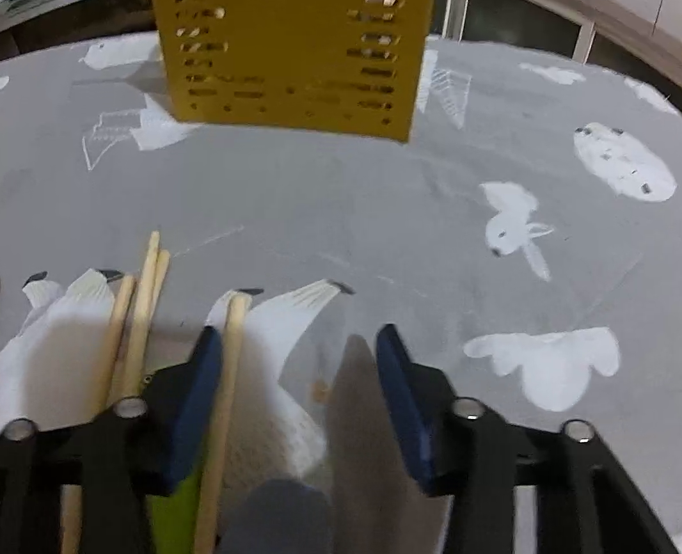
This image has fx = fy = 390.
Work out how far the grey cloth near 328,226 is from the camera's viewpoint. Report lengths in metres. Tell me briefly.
The grey cloth near 328,226 has a depth from the camera of 0.18m.
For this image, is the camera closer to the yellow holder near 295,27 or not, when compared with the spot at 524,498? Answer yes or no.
no
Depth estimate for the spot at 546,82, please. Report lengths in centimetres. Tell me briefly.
Along the camera's viewing axis, the spot at 546,82 is 30cm out.
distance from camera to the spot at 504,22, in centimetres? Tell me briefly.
The camera sees the spot at 504,22 at a depth of 104cm.
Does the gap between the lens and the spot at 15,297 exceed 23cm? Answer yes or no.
no
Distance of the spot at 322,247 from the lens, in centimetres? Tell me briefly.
The distance between the lens and the spot at 322,247 is 17cm.
